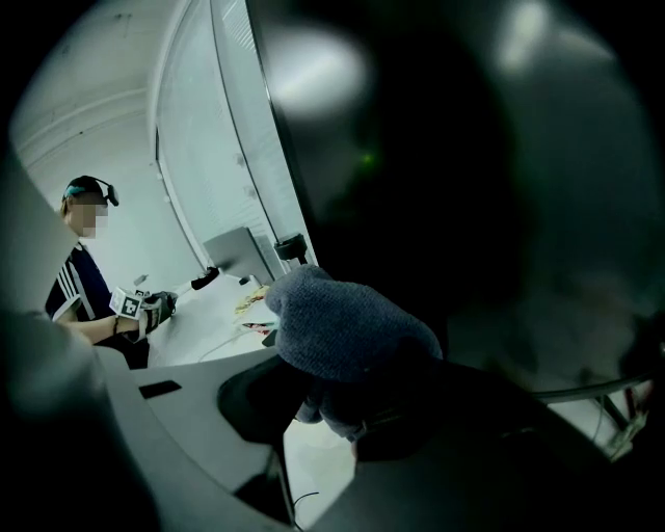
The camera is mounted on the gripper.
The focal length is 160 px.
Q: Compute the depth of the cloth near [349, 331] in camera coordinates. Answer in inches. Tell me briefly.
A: About 2.6 in from the camera.
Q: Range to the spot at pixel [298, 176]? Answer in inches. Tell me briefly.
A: Approximately 3.0 in.
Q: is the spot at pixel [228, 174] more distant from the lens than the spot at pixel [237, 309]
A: No.
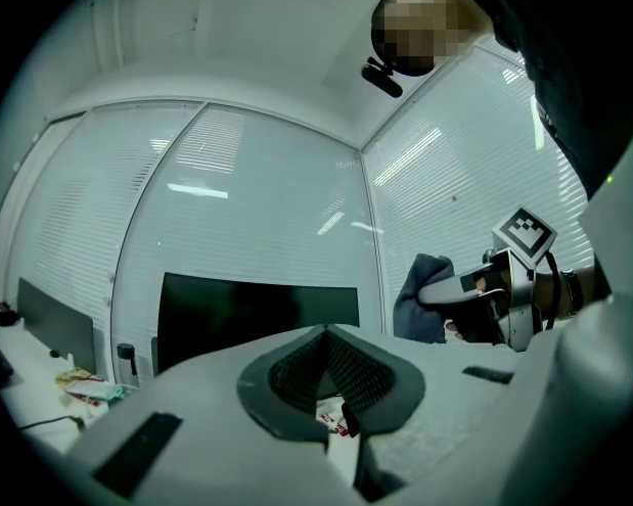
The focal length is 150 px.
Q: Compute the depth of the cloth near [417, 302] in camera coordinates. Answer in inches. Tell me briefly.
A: About 6.8 in from the camera.
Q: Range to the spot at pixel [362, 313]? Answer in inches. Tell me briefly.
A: Approximately 30.2 in.
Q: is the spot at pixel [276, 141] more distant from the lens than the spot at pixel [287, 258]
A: Yes.
